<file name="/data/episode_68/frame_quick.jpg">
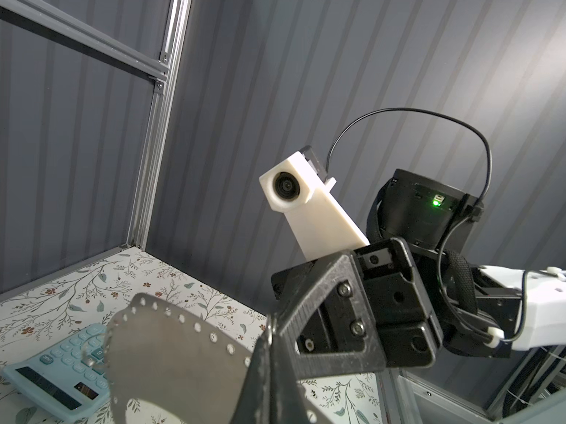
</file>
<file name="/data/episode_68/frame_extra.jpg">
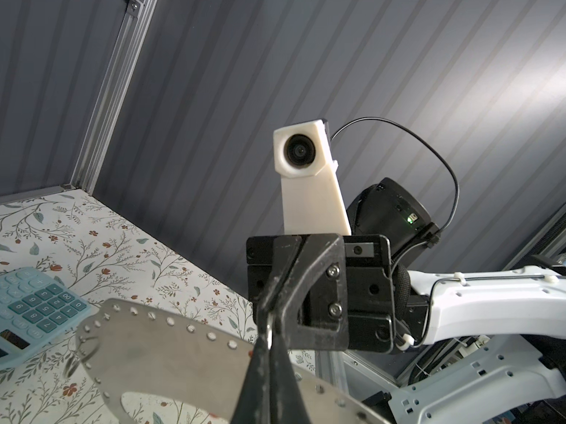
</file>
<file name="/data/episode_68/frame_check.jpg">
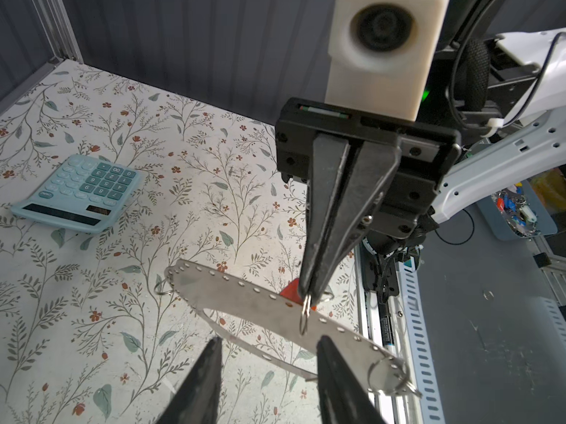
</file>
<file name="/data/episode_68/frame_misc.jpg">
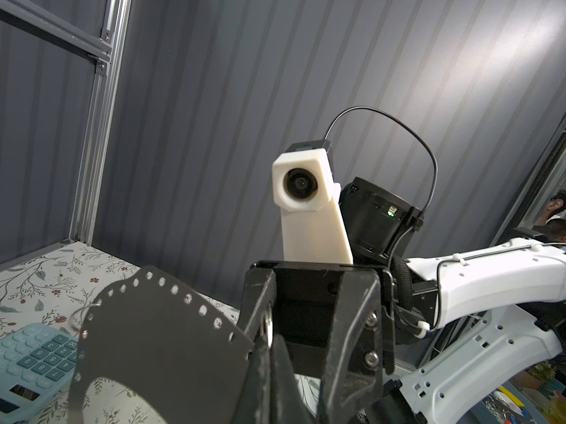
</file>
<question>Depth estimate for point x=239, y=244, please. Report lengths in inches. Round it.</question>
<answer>26</answer>
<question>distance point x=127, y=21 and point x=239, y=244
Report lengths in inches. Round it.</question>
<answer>22</answer>
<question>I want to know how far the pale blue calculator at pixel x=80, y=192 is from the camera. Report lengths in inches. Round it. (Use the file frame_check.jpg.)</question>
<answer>15</answer>
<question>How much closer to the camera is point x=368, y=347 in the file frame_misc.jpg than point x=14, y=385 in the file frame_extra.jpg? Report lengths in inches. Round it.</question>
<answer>5</answer>
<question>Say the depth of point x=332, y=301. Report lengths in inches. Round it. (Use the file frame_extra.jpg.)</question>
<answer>6</answer>
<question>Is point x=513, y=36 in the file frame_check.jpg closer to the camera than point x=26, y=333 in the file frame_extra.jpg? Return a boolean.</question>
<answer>true</answer>
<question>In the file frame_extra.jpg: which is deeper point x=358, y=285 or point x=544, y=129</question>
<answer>point x=544, y=129</answer>
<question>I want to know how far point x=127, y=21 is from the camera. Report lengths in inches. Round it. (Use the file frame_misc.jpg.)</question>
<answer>22</answer>
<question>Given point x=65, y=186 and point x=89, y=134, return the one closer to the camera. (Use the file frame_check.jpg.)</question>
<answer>point x=65, y=186</answer>
